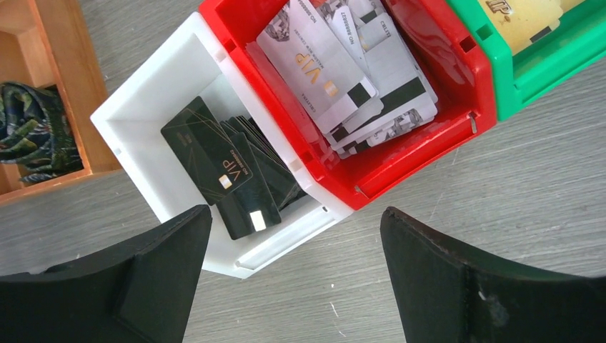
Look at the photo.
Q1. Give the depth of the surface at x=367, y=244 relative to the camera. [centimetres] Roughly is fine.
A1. The camera is 28 centimetres from the surface at x=367, y=244.

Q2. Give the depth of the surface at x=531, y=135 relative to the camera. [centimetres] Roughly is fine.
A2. The camera is 24 centimetres from the surface at x=531, y=135.

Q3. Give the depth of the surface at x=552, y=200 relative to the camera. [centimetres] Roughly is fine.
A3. The camera is 24 centimetres from the surface at x=552, y=200.

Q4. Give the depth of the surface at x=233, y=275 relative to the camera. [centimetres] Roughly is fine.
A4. The camera is 27 centimetres from the surface at x=233, y=275.

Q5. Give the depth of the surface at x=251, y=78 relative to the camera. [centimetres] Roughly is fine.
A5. The camera is 20 centimetres from the surface at x=251, y=78.

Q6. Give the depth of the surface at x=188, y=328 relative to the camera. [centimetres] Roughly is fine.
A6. The camera is 34 centimetres from the surface at x=188, y=328.

